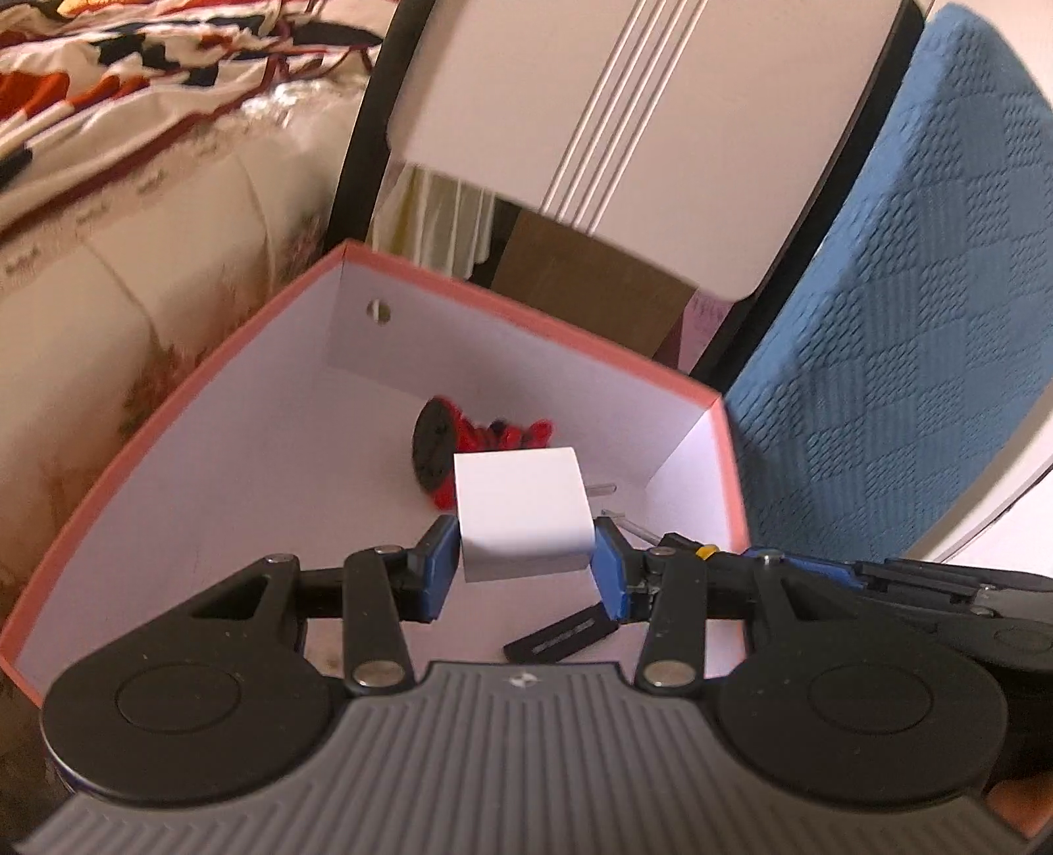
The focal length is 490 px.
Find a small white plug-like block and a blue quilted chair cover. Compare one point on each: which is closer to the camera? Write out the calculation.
Small white plug-like block: at (524, 515), depth ≈ 14.2 cm
Blue quilted chair cover: at (901, 363), depth ≈ 31.4 cm
Depths: 14.2 < 31.4
Answer: small white plug-like block
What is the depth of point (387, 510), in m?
0.32
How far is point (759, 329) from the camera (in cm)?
33.7
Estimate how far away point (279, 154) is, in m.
0.30
